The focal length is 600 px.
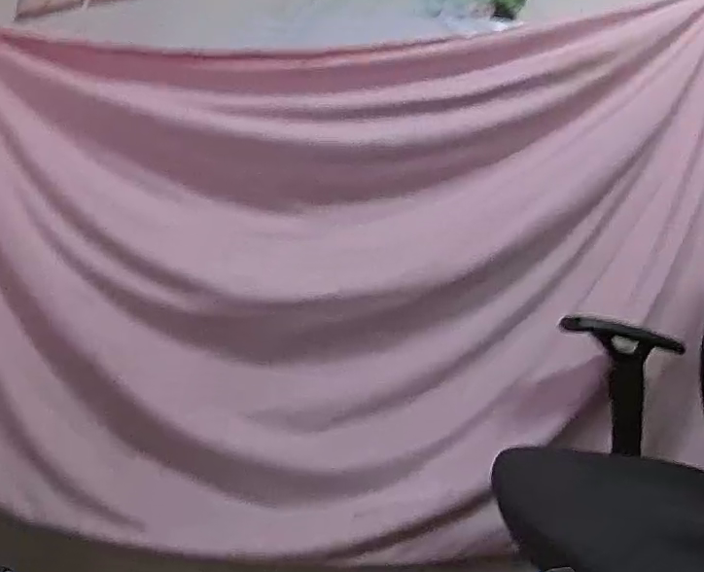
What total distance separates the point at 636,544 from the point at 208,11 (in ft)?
3.931

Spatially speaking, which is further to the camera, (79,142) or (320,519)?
(79,142)

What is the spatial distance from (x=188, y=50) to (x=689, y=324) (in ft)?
3.510

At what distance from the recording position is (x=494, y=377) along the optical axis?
3.382 feet

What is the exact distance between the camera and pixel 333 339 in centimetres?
103.9

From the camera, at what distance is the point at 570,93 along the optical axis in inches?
41.67

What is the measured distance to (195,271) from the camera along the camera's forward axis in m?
1.041

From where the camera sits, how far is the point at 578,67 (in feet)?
3.481

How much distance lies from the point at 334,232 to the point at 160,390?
0.421m

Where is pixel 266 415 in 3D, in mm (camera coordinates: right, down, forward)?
(-148, 227, 1023)

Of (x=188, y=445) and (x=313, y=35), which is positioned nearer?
(x=188, y=445)

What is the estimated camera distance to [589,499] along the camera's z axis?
625 millimetres

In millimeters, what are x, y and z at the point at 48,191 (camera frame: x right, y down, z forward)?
(-584, -207, 1060)

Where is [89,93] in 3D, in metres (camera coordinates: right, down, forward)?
(-0.501, -0.403, 1.072)

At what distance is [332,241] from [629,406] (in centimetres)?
58.3

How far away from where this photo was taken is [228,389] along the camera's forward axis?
1032 millimetres

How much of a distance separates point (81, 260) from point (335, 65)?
0.601 meters

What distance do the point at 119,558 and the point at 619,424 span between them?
3.348ft

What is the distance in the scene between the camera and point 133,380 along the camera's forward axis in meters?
1.025

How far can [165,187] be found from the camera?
1.085 meters
